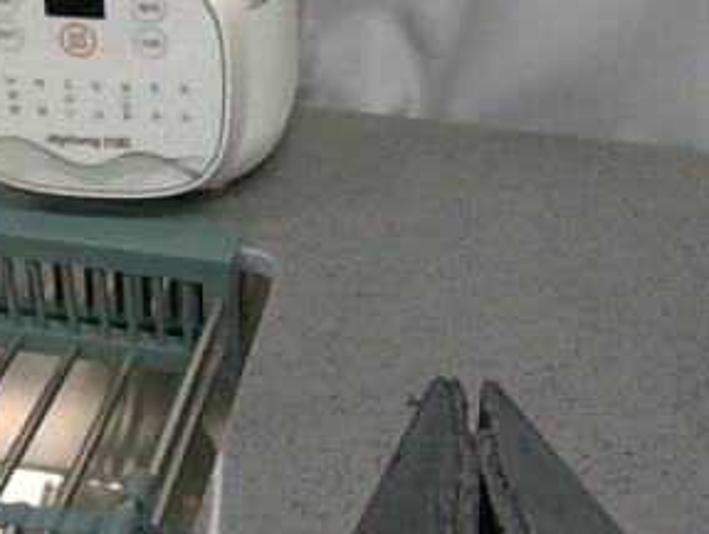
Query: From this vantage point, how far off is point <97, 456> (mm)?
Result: 526 millimeters or so.
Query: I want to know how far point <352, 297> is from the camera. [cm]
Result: Point <352, 297> sits about 51.3 centimeters away.
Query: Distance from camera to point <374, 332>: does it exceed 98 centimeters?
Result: nope
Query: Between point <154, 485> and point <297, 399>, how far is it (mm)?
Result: They're about 73 millimeters apart.
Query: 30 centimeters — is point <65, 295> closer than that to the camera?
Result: nope
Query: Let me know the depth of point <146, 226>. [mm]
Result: It's about 548 millimeters away.
